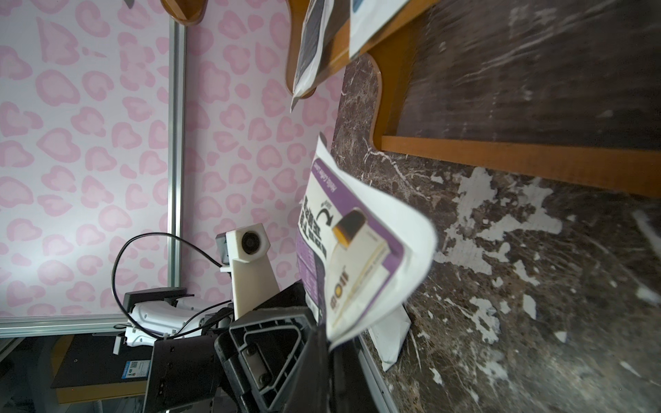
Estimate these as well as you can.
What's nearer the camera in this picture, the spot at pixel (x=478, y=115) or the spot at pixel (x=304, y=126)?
The spot at pixel (x=478, y=115) is nearer the lens.
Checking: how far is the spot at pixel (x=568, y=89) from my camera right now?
16.2 centimeters.
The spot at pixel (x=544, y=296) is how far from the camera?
It's 16.5 centimeters away.
